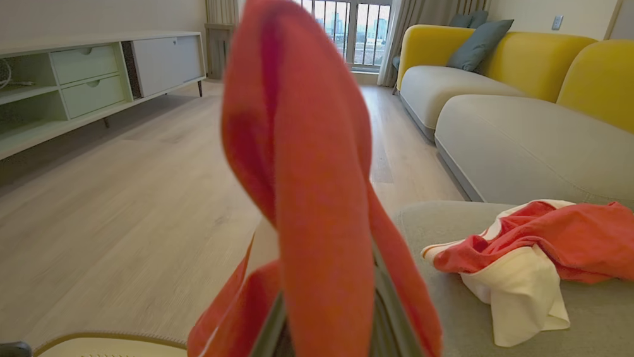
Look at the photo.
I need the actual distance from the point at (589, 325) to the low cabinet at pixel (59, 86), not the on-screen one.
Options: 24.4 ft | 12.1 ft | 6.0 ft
6.0 ft
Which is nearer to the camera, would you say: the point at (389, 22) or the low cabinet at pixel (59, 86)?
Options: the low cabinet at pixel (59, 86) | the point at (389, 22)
the low cabinet at pixel (59, 86)
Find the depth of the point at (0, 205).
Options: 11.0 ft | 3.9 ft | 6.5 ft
3.9 ft
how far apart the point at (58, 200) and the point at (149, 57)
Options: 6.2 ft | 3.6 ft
3.6 ft
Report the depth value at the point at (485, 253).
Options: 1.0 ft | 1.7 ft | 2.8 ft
1.0 ft
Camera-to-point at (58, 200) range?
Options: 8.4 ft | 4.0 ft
4.0 ft
